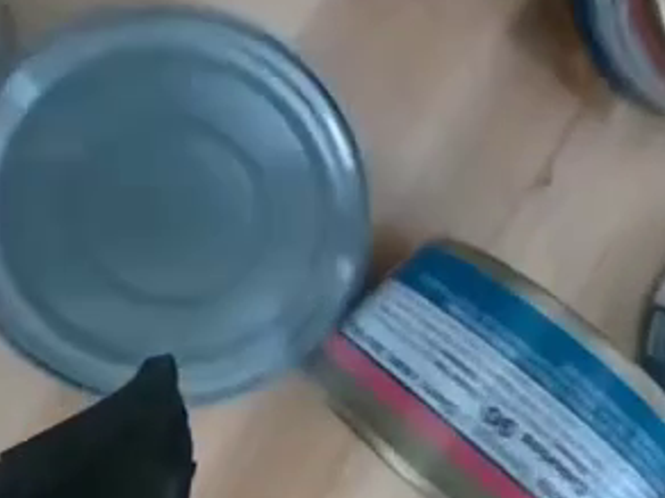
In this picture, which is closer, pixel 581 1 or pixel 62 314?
pixel 62 314

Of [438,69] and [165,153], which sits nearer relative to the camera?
[165,153]

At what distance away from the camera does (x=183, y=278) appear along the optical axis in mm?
154

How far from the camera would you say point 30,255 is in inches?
5.81

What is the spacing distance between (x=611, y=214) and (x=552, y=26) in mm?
56

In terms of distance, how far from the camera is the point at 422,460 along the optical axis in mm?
136

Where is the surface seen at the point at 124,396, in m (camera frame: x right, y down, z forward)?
(-0.026, 0.019, 0.095)

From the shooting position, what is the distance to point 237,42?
148 millimetres

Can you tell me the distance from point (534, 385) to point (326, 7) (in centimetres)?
10.5

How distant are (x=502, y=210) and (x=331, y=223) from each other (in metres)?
0.064

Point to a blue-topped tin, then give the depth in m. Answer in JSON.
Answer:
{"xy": [165, 201], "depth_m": 0.151}

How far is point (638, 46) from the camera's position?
169 mm

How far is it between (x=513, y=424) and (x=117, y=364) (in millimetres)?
81

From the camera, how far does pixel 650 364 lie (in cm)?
20.9

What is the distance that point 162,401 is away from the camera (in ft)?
0.305

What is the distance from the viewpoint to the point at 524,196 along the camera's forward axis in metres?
0.201

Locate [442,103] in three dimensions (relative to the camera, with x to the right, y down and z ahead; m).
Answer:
(0.029, -0.038, 0.192)

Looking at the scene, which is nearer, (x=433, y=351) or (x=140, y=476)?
(x=140, y=476)
